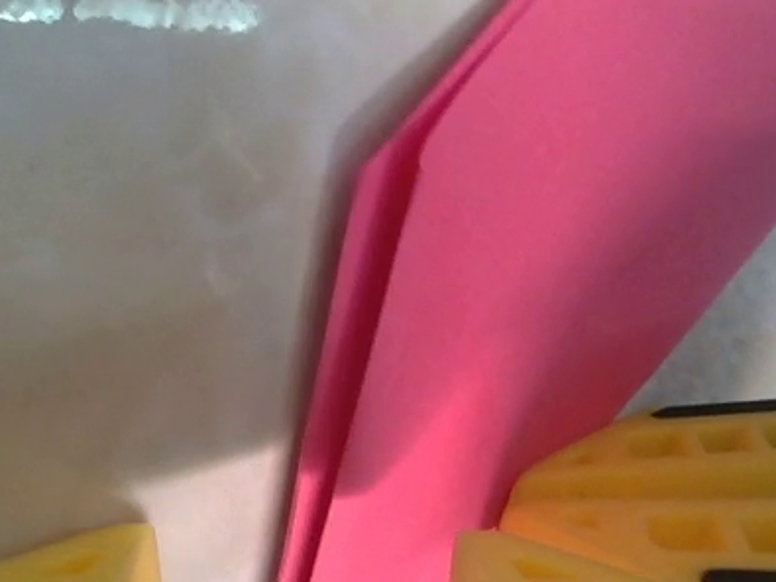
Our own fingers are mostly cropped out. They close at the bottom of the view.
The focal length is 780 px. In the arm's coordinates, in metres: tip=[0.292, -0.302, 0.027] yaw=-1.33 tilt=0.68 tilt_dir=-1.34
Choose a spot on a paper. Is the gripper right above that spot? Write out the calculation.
Paper: pixel (611, 148)
Spot straight below the gripper: (248, 509)
Error right in the picture ≈ 0.070 m
Error up in the picture ≈ 0.036 m
Picture right, in the arm's axes = (cos(yaw), sin(yaw)) = (cos(-1.33), sin(-1.33)) = (0.238, -0.971)
Picture up, in the arm's axes = (-sin(yaw), cos(yaw)) = (0.971, 0.238)
Move = error right · picture right + error up · picture up = 0.070 · (0.238, -0.971) + 0.036 · (0.971, 0.238) = (0.052, -0.059) m
Goal = tip + move = (0.292, -0.302) + (0.052, -0.059) = (0.344, -0.361) m
Distance to move = √(0.052² + (-0.059)²) = 0.079 m
Lined up (within 0.02 m)? 0.079 ≥ 0.02, so no
